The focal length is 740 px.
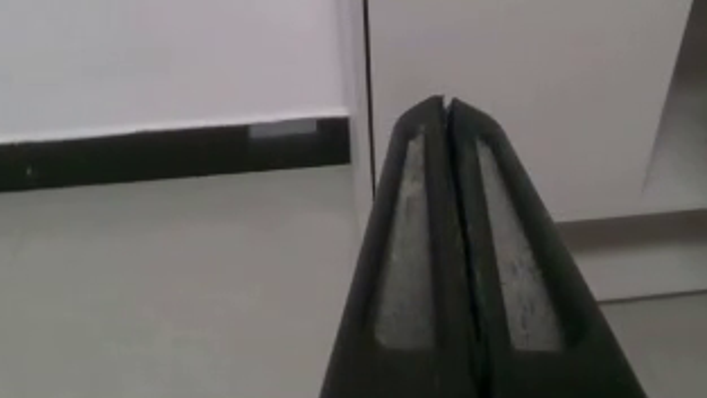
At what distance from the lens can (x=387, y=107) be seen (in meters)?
0.495

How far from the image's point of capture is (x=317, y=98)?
0.762 metres

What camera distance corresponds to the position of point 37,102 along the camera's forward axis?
2.411ft

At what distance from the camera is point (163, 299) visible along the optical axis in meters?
0.703

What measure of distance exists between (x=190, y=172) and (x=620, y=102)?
1.512ft

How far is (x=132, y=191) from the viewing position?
79.3 centimetres

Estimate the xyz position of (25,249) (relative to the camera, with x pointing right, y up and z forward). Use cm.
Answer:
(-32.4, -4.9, 74.7)

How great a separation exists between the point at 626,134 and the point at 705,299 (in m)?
0.247

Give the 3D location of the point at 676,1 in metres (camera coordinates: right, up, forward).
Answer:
(0.211, 0.129, 0.463)

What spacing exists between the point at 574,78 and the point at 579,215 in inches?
5.50

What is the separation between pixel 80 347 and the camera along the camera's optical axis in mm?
675

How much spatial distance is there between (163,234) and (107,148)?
4.23 inches

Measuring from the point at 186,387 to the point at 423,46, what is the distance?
0.364 meters

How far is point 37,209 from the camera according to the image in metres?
0.781

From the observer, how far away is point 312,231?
0.749 meters

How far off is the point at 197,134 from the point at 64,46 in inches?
6.03

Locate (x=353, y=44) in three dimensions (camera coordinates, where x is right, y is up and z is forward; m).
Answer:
(0.001, 0.097, 0.458)

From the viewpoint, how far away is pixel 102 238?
75.3cm
